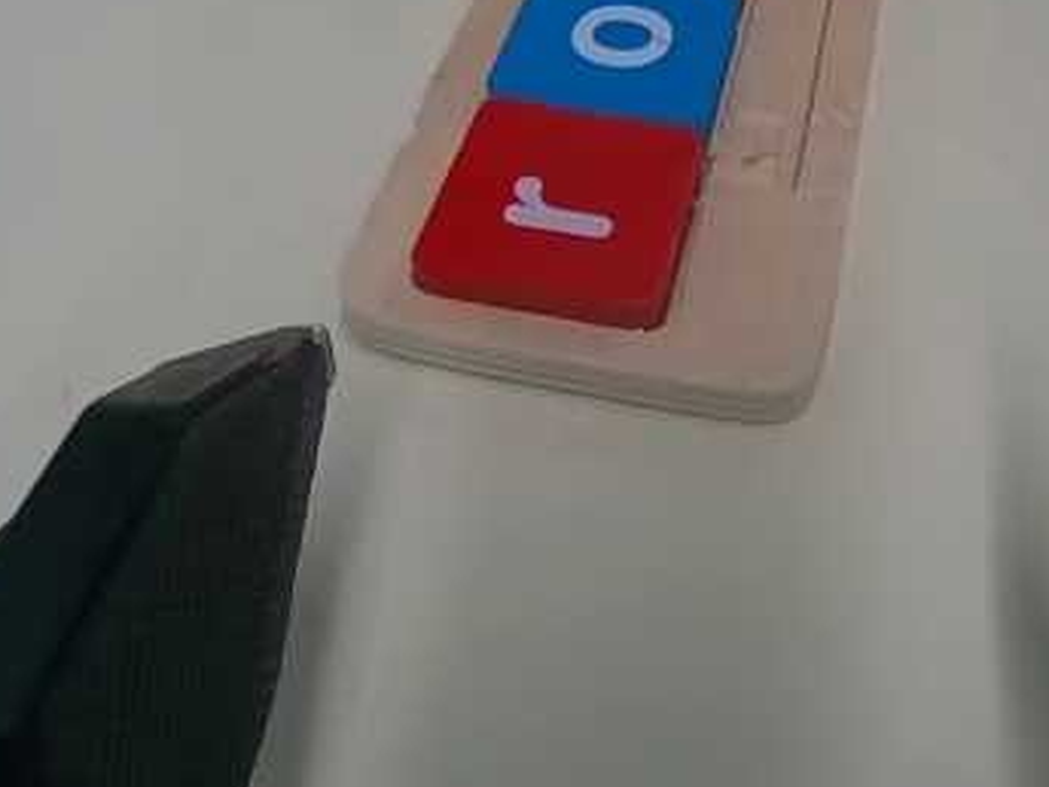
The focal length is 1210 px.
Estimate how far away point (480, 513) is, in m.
0.136
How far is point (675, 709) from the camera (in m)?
0.121
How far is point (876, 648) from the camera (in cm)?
12.5
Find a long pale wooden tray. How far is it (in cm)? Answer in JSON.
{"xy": [742, 343], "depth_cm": 14.4}
